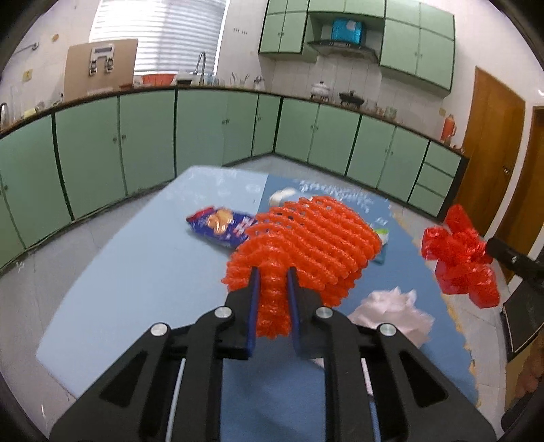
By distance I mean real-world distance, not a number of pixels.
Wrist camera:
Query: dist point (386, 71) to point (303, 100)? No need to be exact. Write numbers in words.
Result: One hundred two centimetres.
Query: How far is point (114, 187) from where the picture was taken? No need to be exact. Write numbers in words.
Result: One hundred six centimetres.
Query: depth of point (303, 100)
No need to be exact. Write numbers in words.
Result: Two hundred centimetres.
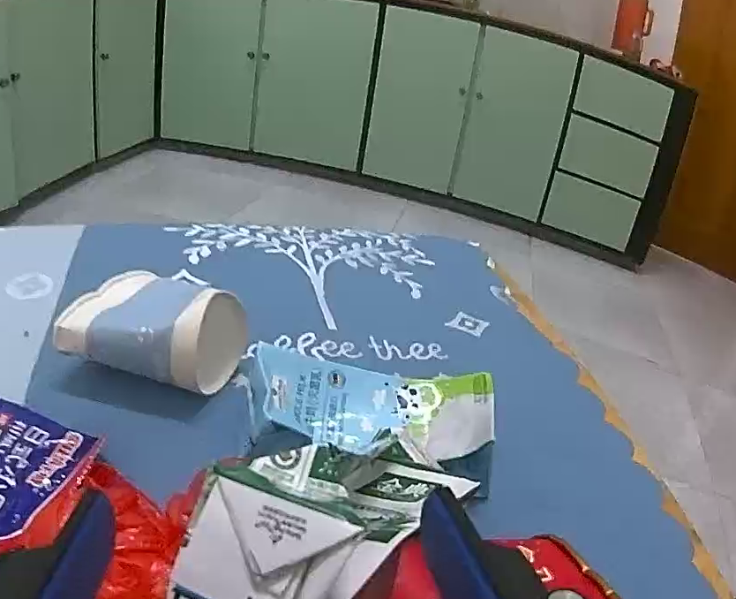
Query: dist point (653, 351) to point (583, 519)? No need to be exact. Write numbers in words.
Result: One hundred forty-seven centimetres.
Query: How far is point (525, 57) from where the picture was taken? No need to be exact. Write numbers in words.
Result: One hundred seventy-six centimetres.
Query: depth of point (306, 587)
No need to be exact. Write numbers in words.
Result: Ten centimetres.
